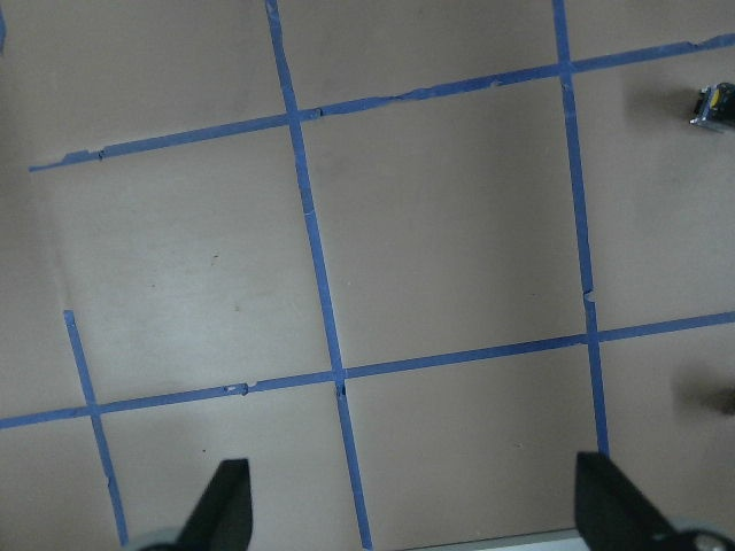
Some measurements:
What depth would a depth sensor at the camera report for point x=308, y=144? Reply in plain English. The distance between the camera and point x=308, y=144 comes out to 47.7 cm.
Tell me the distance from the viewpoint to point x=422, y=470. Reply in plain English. The distance between the camera and point x=422, y=470 comes out to 52.3 cm.
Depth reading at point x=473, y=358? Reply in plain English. The z-distance from the camera to point x=473, y=358 is 50.2 cm.
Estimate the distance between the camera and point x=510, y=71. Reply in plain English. In this image, the depth of point x=510, y=71 is roughly 46.0 cm.
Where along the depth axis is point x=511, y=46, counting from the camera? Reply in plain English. The camera sees point x=511, y=46 at a depth of 45.6 cm.
